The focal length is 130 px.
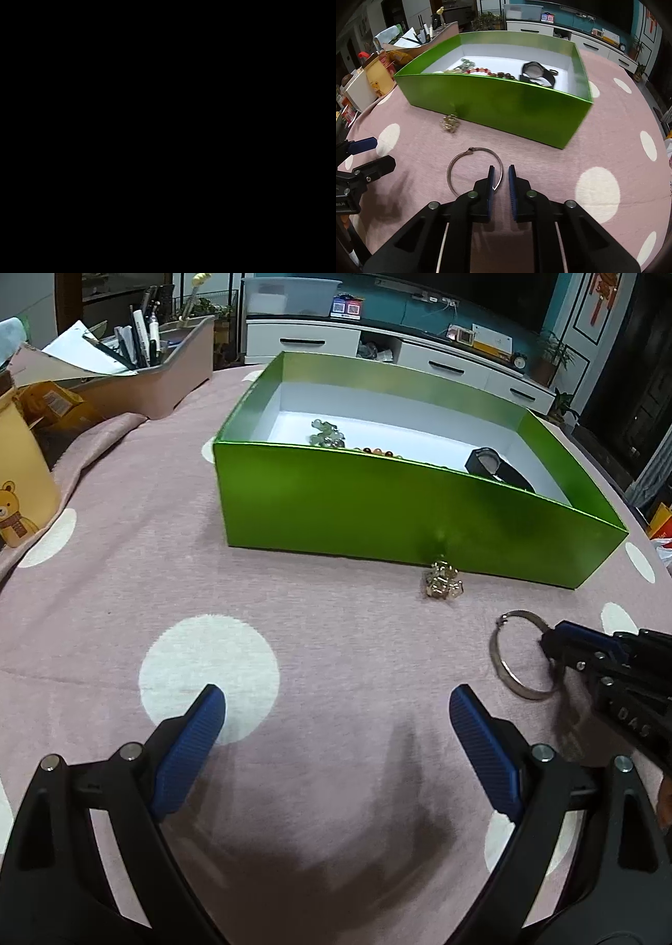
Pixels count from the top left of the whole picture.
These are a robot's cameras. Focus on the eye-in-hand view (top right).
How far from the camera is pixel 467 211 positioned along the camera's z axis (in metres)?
0.062

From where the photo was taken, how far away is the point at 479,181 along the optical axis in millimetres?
93

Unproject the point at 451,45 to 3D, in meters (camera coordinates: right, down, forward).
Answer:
(-0.123, -0.219, 0.238)

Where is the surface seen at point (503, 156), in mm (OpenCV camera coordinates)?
(2, 22, 140)

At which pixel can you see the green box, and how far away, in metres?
(504,105), 0.117 metres

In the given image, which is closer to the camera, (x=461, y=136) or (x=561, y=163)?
(x=561, y=163)

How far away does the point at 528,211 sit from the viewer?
0.216 ft

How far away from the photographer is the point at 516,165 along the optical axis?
0.437 feet

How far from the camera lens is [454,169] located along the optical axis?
13.4cm

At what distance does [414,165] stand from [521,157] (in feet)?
0.442

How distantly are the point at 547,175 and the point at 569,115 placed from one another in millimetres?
66

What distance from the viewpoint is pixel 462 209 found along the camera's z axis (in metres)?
0.063

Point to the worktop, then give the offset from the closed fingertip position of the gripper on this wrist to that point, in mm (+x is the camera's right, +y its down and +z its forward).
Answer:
[598,146], offset (128, -22, 8)

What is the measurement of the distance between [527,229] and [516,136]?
0.102m

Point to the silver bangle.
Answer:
(474, 168)

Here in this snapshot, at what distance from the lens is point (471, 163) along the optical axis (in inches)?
5.40

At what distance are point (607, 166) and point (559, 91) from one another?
0.403ft

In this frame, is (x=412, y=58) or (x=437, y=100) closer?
(x=437, y=100)

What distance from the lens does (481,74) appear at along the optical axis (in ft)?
0.759

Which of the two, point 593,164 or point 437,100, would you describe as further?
point 437,100
